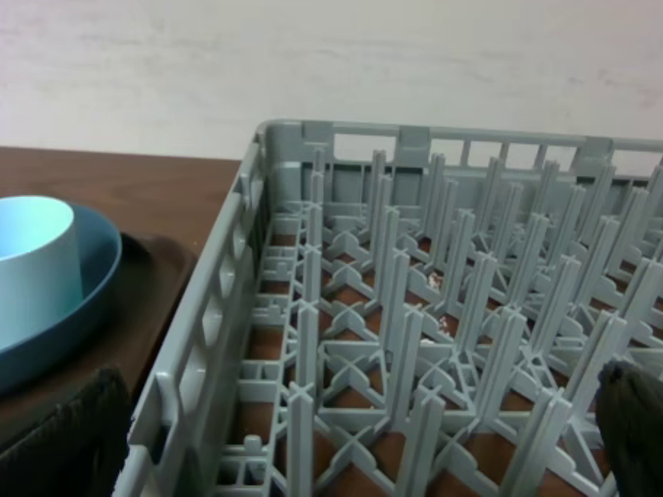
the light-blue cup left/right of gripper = left
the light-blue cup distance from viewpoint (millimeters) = 271
